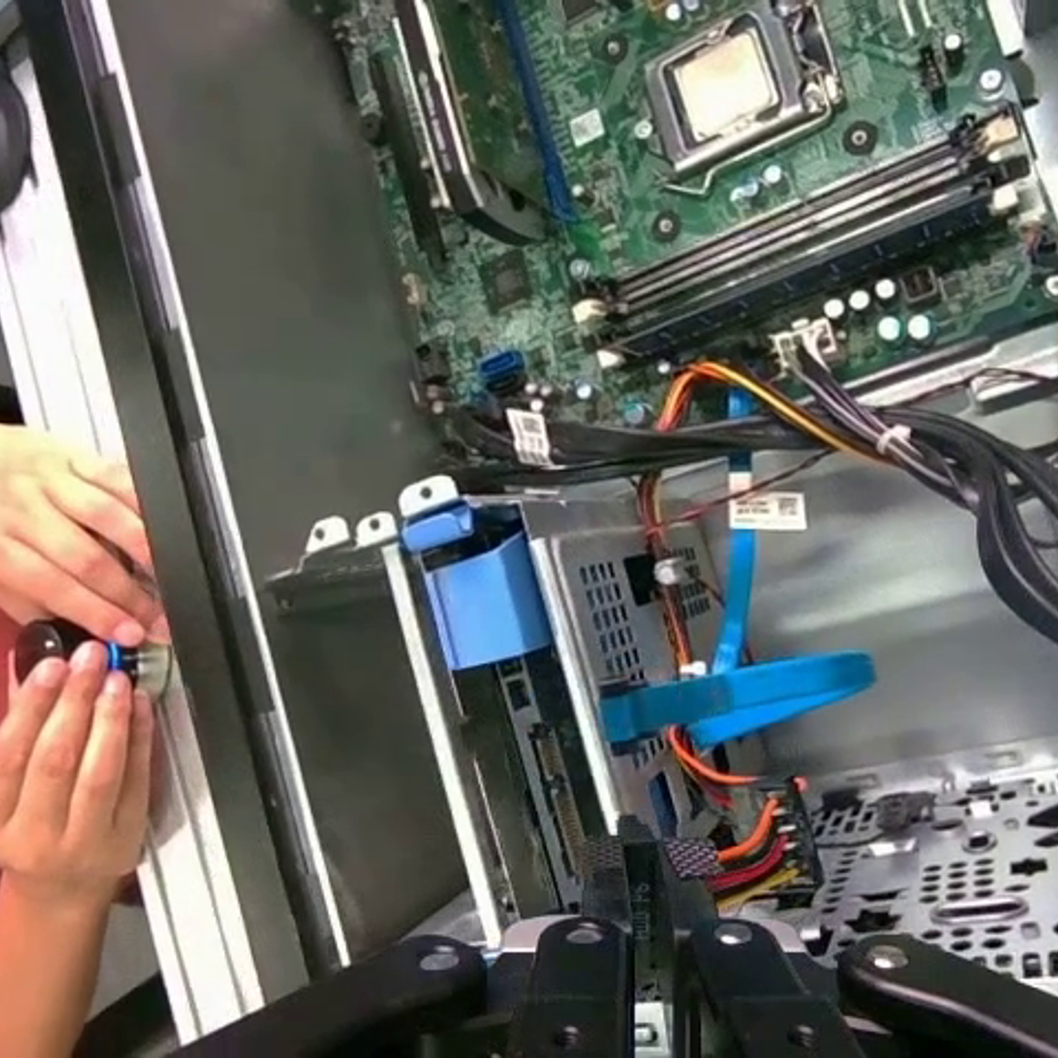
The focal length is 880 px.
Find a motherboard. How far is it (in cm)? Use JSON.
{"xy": [633, 188], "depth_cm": 34.1}
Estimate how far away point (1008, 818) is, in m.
0.27
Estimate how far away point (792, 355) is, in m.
0.29
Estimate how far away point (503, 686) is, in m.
0.22
